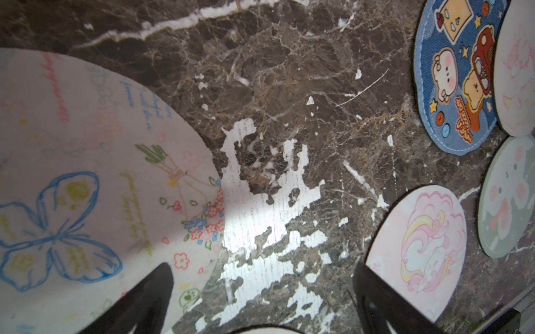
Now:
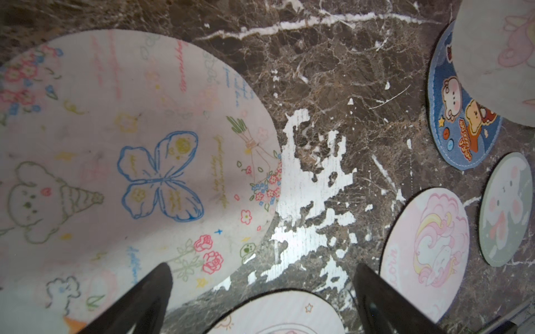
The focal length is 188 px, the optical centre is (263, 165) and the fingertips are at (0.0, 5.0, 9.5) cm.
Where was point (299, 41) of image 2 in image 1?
[230, 31]
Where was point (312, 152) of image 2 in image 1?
[264, 170]
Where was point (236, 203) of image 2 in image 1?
[166, 247]
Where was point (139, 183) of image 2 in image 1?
[21, 248]
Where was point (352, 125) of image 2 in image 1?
[314, 129]
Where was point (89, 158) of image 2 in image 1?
out of view
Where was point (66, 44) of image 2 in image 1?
out of view
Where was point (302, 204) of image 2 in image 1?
[257, 232]
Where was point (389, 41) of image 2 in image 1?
[357, 16]
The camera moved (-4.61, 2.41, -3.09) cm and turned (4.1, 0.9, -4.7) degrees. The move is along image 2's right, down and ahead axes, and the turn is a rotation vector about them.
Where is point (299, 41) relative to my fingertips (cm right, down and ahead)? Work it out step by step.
Match in image 1: (230, 31)
Lens distortion: small
Without the rotation = (230, 31) rotated by (-4.1, -0.9, 4.7) degrees = (239, 48)
Disparity in x = 239 − 299 = -60 px
Pixels from centre = 239 − 263 = -24 px
Depth = (focal length × move right − pixels from centre × move ahead) / disparity = (188 × (-4.61) − (-24) × (-3.09)) / (-60) = (-866.68 − 74.16) / (-60) = -940.84 / (-60) = 15.7 cm
Right of the camera ≈ 3.0 cm
Down from the camera ≈ -9.8 cm
From the fingertips = (right, down, depth) − fingertips = (3.0, -9.8, 15.7) − (0.0, 5.0, 9.5) = (3.0, -14.8, 6.2) cm
Would closing now pinch that exact spot? no
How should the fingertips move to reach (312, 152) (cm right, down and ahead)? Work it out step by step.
Match in image 1: (264, 170)
Lens distortion: small
Without the rotation = (264, 170) rotated by (-4.1, -0.9, 4.7) degrees = (260, 183)
Disparity in x = 260 − 312 = -52 px
Pixels from centre = 260 − 263 = -3 px
Depth = (focal length × move right − pixels from centre × move ahead) / disparity = (188 × (-4.61) − (-3) × (-3.09)) / (-52) = (-866.68 − 9.27) / (-52) = -875.95 / (-52) = 16.8 cm
Right of the camera = (x − centre x) × depth / focal length = (312 − 263) × 16.8 / 188 = 4.4 cm
Down from the camera = (y − centre y) × depth / focal length = (152 − 165) × 16.8 / 188 = -1.2 cm
From the fingertips = (right, down, depth) − fingertips = (4.4, -1.2, 16.8) − (0.0, 5.0, 9.5) = (4.4, -6.2, 7.3) cm
Would closing now pinch that exact spot? no
